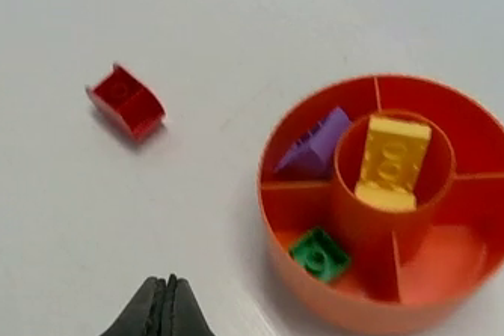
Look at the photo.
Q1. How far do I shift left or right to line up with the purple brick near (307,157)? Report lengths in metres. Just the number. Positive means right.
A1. 0.071

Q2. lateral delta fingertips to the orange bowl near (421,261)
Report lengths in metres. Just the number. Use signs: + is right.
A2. 0.158

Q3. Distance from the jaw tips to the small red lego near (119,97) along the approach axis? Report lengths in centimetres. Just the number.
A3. 28.5

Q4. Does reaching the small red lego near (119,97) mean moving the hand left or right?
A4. left

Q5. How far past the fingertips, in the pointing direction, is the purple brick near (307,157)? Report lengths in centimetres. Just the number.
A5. 16.2

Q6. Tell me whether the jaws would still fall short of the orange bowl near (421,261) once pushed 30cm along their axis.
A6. No.

